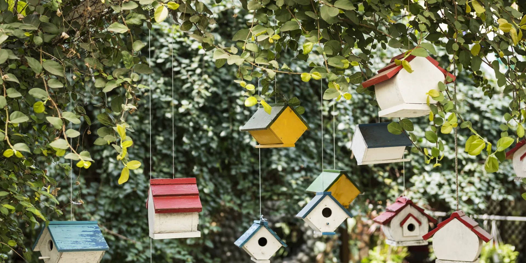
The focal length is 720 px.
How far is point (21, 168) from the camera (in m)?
1.858
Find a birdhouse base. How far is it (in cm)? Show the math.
Position in the image: (405, 110)
Edge pixels: (378, 113), (429, 109)
Size in pixels = √((429 − 378)² + (113 − 109)²) = 51 px
Physical size ≈ 12.9 cm
Distance = focal length × physical size / size in pixels = 720 × 12.9 / 51 = 182.1 cm
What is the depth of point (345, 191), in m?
2.555
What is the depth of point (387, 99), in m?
1.856
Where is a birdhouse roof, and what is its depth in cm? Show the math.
Position in the image: (395, 69)
Edge pixels: (362, 83), (451, 73)
Size in pixels = √((451 − 362)² + (83 − 73)²) = 90 px
Physical size ≈ 22.6 cm
Distance = focal length × physical size / size in pixels = 720 × 22.6 / 90 = 180.8 cm
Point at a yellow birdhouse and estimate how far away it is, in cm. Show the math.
Position in the image: (276, 126)
Edge pixels: (241, 129), (308, 125)
Size in pixels = √((308 − 241)² + (129 − 125)²) = 67 px
Physical size ≈ 20.5 cm
Distance = focal length × physical size / size in pixels = 720 × 20.5 / 67 = 220.3 cm
